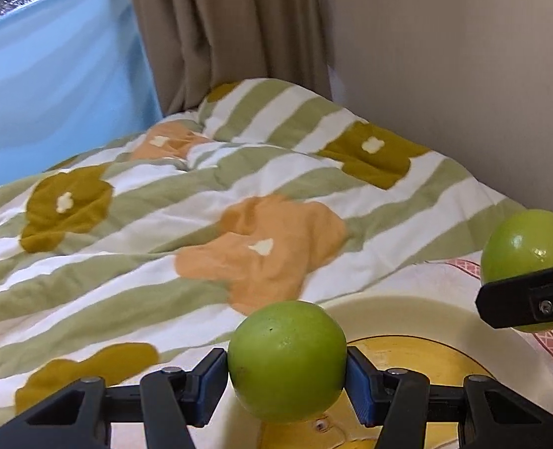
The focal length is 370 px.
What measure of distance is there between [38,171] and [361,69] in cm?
117.5

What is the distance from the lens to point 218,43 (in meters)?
0.982

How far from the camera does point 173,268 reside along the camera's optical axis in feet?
1.905

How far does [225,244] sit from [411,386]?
54.0 cm

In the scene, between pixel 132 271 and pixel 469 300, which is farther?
pixel 132 271

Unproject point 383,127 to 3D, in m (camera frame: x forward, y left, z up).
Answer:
(1.178, -0.354, 0.332)

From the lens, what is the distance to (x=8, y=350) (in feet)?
1.611

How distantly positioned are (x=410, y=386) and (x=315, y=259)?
1.590 feet

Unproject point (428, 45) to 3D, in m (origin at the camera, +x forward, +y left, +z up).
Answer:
(0.865, -0.403, 0.501)

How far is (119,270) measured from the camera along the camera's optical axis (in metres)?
0.594

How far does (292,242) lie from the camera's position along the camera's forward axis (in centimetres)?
59.4

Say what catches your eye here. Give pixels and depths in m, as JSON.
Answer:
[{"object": "smaller green apple", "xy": [286, 367], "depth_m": 0.128}, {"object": "yellow plate", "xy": [395, 313], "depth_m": 0.231}]

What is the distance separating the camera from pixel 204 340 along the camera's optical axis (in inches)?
18.42

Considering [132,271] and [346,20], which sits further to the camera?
[346,20]

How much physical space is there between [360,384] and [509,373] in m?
0.142

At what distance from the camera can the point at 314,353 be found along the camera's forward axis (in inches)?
5.14

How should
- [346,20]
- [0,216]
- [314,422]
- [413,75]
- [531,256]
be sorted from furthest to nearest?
[346,20]
[413,75]
[0,216]
[314,422]
[531,256]

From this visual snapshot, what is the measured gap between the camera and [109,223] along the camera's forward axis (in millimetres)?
665
